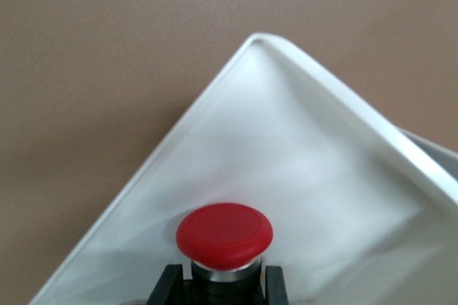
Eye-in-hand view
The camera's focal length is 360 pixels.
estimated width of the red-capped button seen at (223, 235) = 39 mm
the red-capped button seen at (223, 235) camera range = 142 mm
